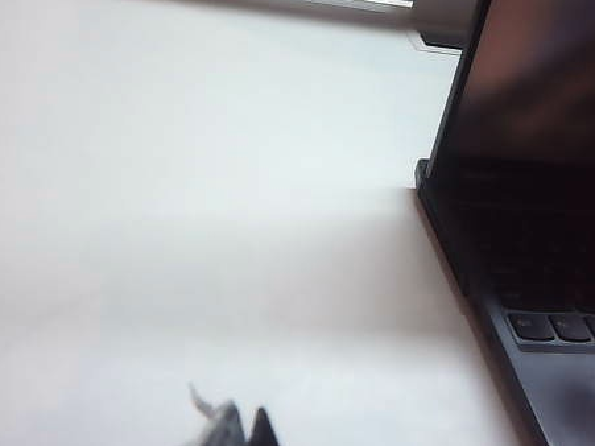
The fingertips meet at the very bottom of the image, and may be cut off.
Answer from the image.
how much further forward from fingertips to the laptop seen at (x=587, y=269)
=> 20.9 cm
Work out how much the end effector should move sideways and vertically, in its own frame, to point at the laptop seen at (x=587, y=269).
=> 16.7 cm to the right, 12.2 cm down
